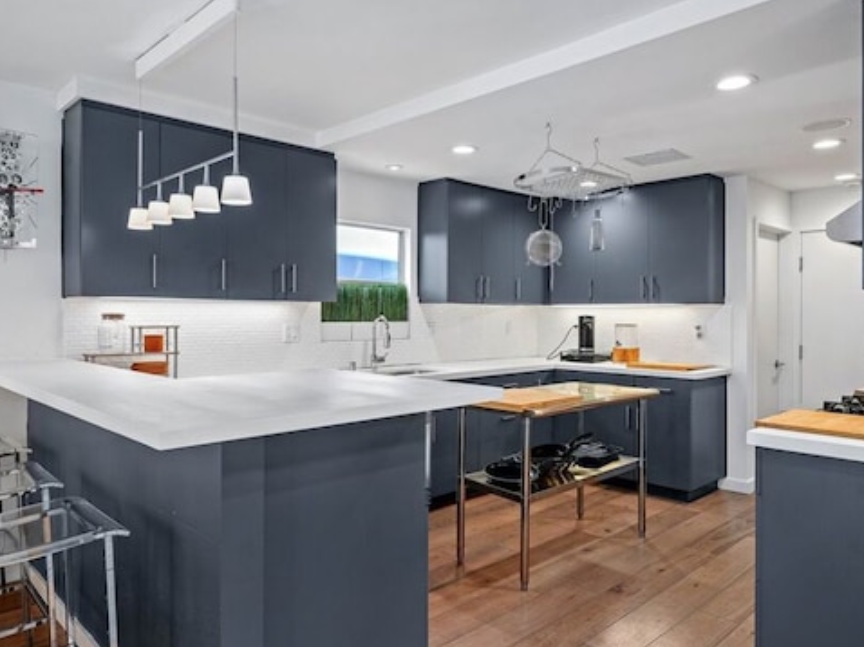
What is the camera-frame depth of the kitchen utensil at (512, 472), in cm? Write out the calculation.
Edges: (487, 475), (539, 466)
Physical size across the view ≈ 27.3 cm
Apparent size = √((539 - 487)² + (475 - 466)²) = 53 px
Focal length ≈ 660 px
Distance from the camera = focal length × physical size / apparent size = 660 × 27.3 / 53 = 340.0 cm
